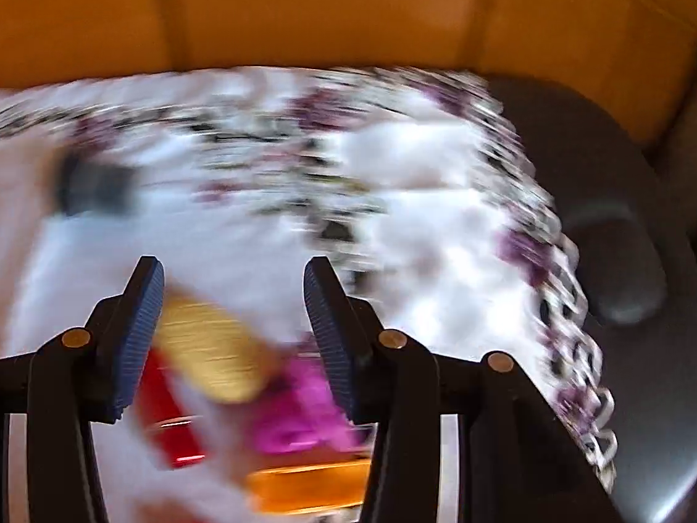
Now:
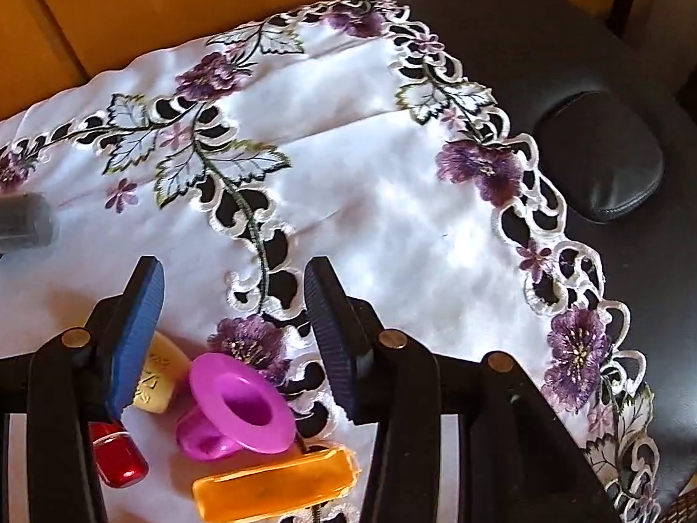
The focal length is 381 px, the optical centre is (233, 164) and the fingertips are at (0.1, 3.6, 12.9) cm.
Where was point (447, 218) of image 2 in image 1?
[495, 290]
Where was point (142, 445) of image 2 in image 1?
[205, 435]
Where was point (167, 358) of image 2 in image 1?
[252, 357]
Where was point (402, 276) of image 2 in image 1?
[453, 327]
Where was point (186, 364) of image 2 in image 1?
[270, 364]
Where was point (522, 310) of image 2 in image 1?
[536, 377]
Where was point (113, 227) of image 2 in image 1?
[202, 222]
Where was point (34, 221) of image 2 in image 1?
[120, 192]
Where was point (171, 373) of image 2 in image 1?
[257, 370]
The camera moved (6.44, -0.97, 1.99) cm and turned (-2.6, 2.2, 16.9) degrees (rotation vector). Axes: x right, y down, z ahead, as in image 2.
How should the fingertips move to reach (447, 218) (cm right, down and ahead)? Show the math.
Same point in image 1: (495, 290)
Lens distortion: too large to triangulate
Depth: about 19.9 cm
Right of the camera: about 12.7 cm
Down from the camera: about 3.2 cm
Offset = (right, down, depth) - fingertips = (12.7, 3.2, 19.9) - (0.1, 3.6, 12.9) = (12.6, -0.4, 7.0) cm
Between the fingers? no
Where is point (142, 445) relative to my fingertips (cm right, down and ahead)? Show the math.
Same point in image 1: (205, 435)
Lens distortion: too large to triangulate
Depth: about 15.8 cm
Right of the camera: about -4.8 cm
Down from the camera: about 15.0 cm
Offset = (right, down, depth) - fingertips = (-4.8, 15.0, 15.8) - (0.1, 3.6, 12.9) = (-4.9, 11.4, 2.9) cm
Between the fingers? no
